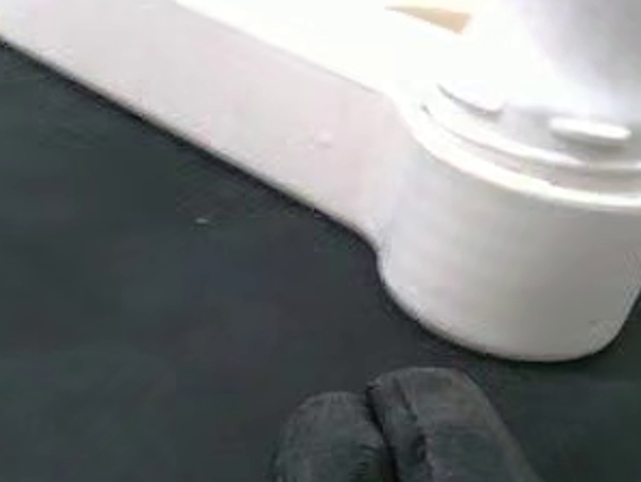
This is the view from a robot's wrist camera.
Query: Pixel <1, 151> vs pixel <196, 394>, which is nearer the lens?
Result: pixel <196, 394>
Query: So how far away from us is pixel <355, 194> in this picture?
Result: about 22.1 cm
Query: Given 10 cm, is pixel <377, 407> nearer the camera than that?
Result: yep
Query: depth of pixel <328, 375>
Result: about 17.7 cm
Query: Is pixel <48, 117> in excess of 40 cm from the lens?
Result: nope
